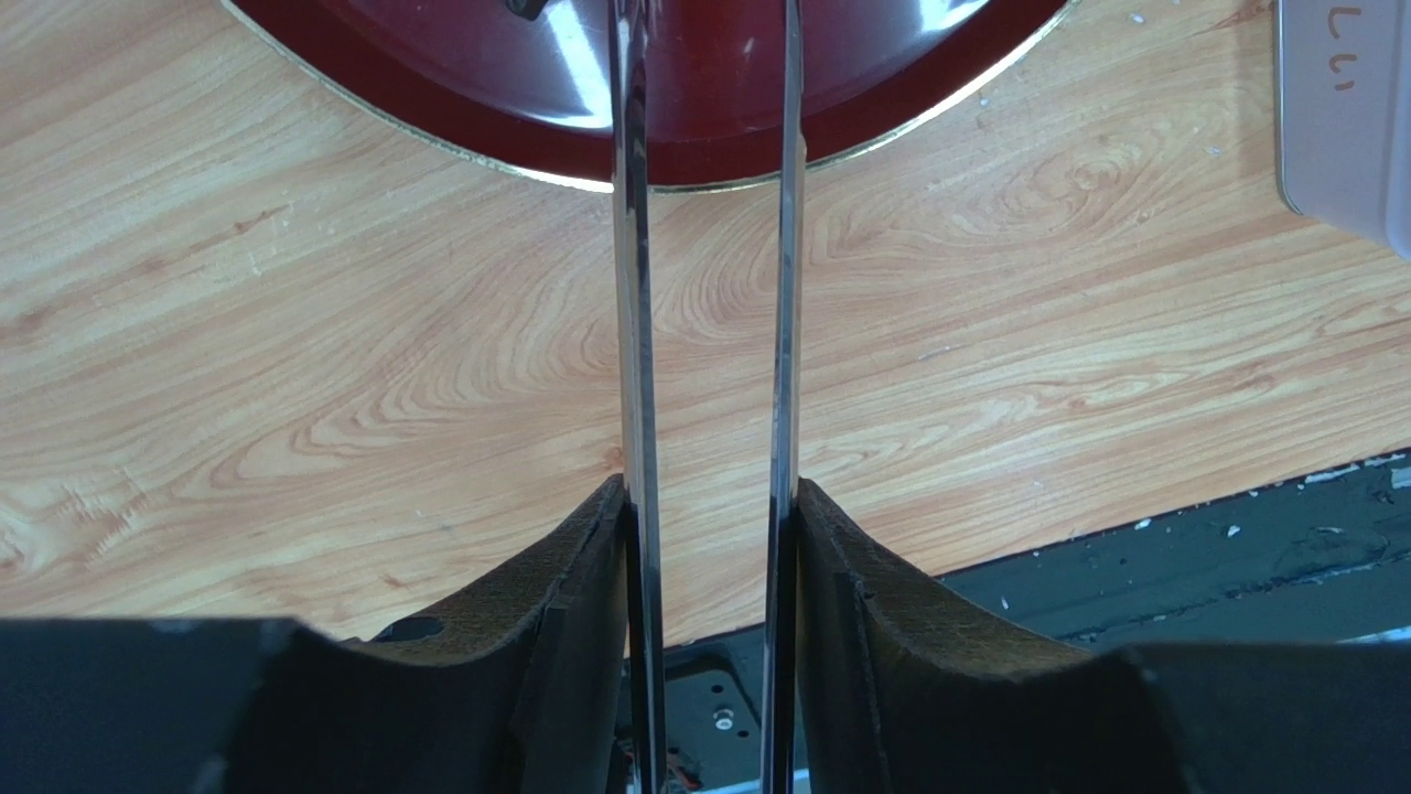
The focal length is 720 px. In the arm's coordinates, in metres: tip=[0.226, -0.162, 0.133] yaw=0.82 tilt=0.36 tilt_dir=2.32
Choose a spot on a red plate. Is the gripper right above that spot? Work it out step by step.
Red plate: pixel (487, 78)
Going straight down, the gripper lands at: (705, 285)
Offset right in the image ≈ -0.068 m
Offset up in the image ≈ 0.070 m
Image right, in the arm's axes = (cos(yaw), sin(yaw)) = (cos(0.82), sin(0.82)) = (0.682, 0.731)
Image up, in the arm's axes = (-sin(yaw), cos(yaw)) = (-0.731, 0.682)
Move = offset right × image right + offset up × image up = -0.068 × (0.682, 0.731) + 0.070 × (-0.731, 0.682) = (-0.098, -0.002) m
Goal = tip + move = (0.226, -0.162) + (-0.098, -0.002) = (0.128, -0.164) m
Length of the move = √((-0.098)² + (-0.002)²) = 0.098 m
Lined up (within 0.02 m)? 0.098 ≥ 0.02, so no
